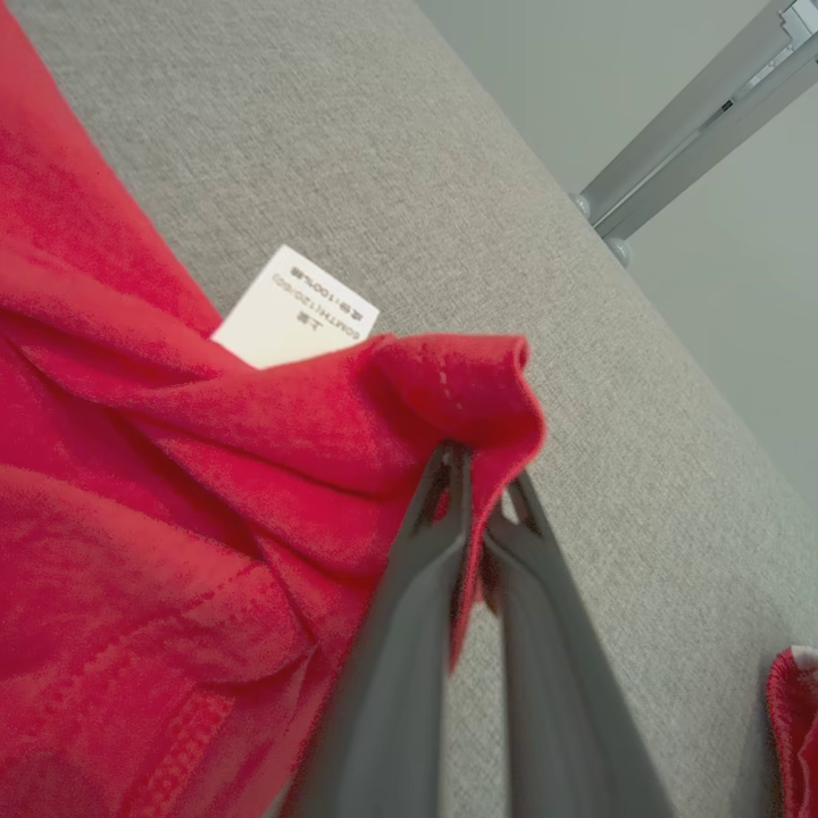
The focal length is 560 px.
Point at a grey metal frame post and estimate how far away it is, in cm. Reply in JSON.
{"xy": [803, 35], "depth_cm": 45.6}
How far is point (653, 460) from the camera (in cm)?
22.8
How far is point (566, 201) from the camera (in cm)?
31.5
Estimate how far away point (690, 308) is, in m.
0.61
